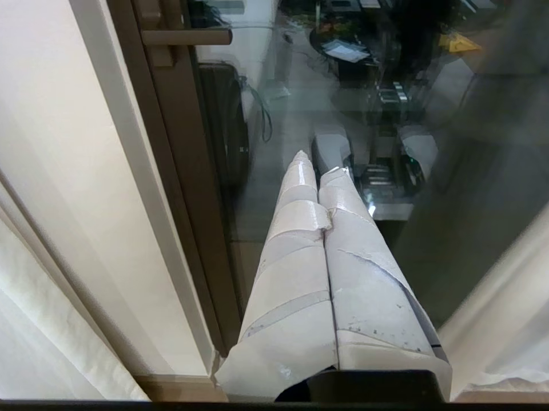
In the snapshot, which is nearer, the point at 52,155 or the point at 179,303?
the point at 52,155

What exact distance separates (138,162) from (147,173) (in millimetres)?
50

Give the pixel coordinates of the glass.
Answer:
(461, 171)

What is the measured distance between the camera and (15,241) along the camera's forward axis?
1.817ft

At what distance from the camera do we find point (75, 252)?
702 millimetres

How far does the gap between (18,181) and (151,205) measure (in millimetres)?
203

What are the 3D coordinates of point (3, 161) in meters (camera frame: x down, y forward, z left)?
(-0.065, 0.554, 0.402)

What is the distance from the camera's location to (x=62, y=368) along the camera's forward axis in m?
0.74

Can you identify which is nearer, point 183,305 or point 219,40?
point 219,40

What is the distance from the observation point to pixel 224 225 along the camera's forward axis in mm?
787

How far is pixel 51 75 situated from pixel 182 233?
0.41m

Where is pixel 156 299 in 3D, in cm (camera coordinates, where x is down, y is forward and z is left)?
(21.3, 82.1, 26.2)

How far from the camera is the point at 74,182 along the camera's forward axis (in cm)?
58.4

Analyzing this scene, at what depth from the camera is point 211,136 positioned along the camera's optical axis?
631 millimetres

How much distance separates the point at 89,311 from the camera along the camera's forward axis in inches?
33.20

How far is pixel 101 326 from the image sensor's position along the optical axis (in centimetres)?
88.9

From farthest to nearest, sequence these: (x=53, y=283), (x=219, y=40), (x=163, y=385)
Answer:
(x=163, y=385)
(x=53, y=283)
(x=219, y=40)

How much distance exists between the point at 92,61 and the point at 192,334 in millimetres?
694
